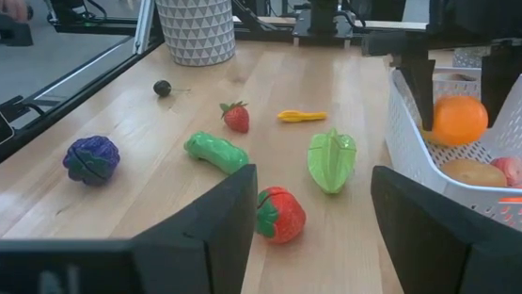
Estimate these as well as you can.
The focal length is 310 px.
In the camera image, if the gripper moves a little to the right, is it moving away from or toward the green pod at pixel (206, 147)?
away from

If someone said the large strawberry at pixel (279, 211) is nearer the camera than the tiny dark fruit at pixel (163, 87), would they be wrong or right?
right

From the camera's view, which side of the tiny dark fruit at pixel (163, 87) should you push, left or right, to slide it toward the large strawberry at pixel (279, 211)?
left

Filling the blank in 'the large strawberry at pixel (279, 211) is to the ___ of the tiny dark fruit at pixel (163, 87)', which word makes it true, right or left?
right

